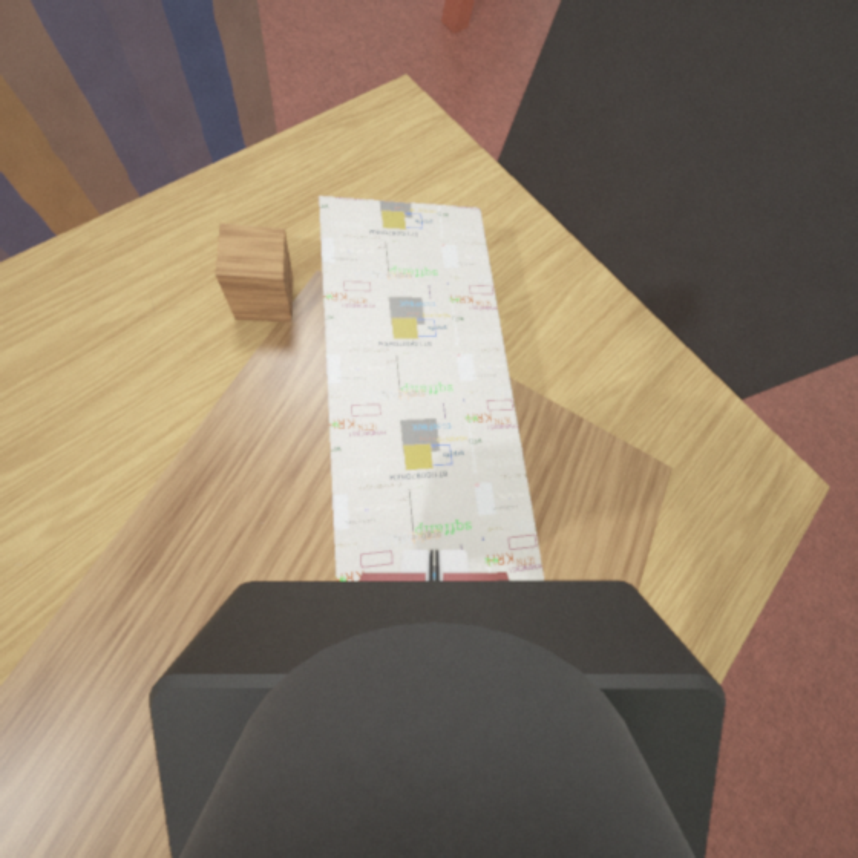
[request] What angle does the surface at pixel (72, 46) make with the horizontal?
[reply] 90°
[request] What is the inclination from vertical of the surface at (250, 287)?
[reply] 0°
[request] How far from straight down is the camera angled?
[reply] 20°
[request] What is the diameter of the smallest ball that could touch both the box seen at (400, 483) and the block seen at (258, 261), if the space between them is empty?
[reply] 23 mm
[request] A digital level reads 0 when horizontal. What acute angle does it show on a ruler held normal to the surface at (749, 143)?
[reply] 0°
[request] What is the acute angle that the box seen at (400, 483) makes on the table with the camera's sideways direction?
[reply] 84°
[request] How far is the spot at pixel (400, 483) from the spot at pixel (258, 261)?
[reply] 165 mm
